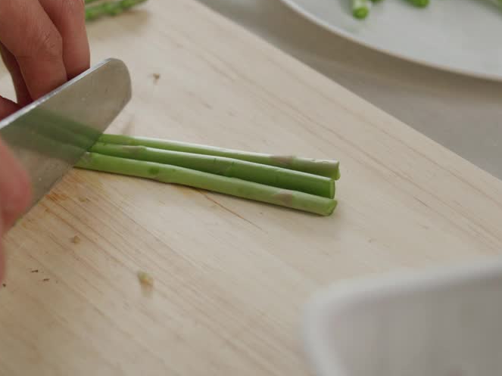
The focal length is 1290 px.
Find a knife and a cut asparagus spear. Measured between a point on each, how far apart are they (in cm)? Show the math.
Knife: pixel (25, 134), depth ~ 64.0 cm
Cut asparagus spear: pixel (209, 183), depth ~ 69.0 cm
Difference in the image plane ~ 10.0 cm
Depth difference = 69.0 - 64.0 = 5.0 cm
Straight-line distance = sqrt(difference in the image plane**2 + depth difference**2) = sqrt(10.0**2 + 5.0**2) = 11.2 cm
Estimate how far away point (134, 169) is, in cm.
70.1
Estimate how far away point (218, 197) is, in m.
0.692
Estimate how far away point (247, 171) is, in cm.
69.2
